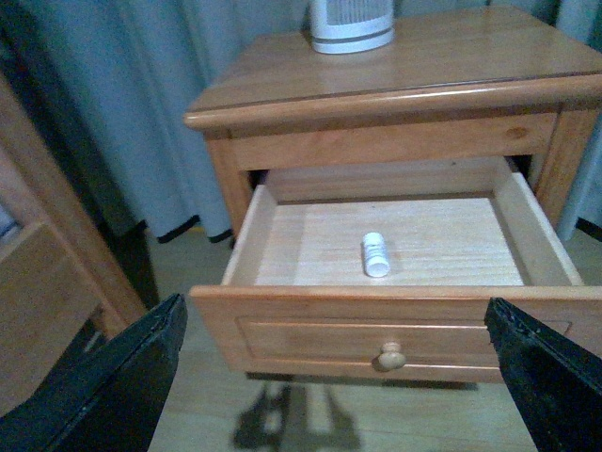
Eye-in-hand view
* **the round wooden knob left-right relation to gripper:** right
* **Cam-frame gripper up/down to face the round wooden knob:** down
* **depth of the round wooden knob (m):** 0.350
